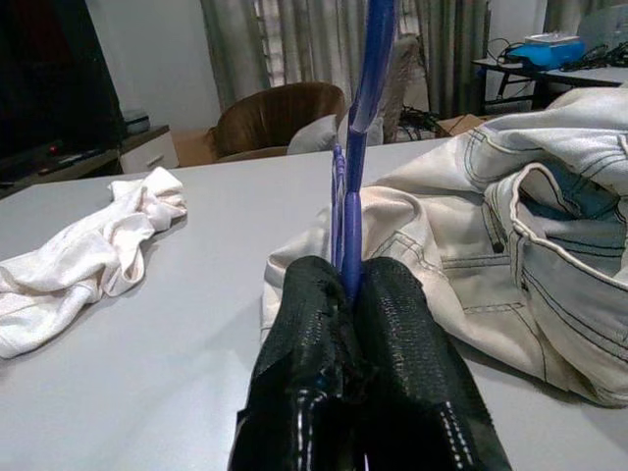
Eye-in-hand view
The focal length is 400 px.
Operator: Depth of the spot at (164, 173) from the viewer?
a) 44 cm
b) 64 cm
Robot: b)
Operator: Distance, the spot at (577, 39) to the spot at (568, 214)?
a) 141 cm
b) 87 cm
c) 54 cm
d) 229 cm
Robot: a)
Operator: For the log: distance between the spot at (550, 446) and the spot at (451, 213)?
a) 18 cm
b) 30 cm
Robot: a)
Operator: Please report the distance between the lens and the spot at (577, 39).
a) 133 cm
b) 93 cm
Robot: a)
